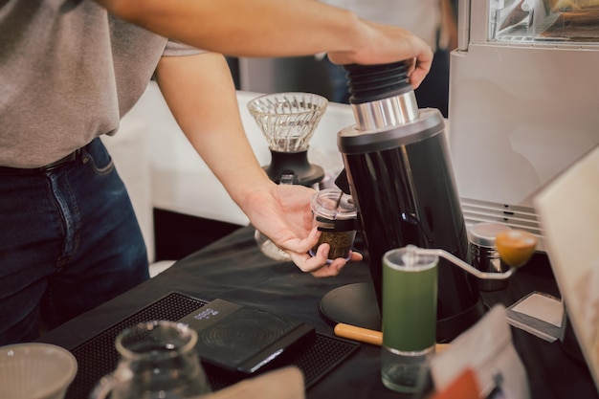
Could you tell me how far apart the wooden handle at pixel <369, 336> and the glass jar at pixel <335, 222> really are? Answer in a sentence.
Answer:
The distance is about 0.5 feet.
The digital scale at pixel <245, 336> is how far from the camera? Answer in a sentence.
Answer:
It's 4.5 feet away.
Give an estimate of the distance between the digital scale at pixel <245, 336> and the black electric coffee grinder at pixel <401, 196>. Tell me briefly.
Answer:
Somewhere around 0.9 feet.
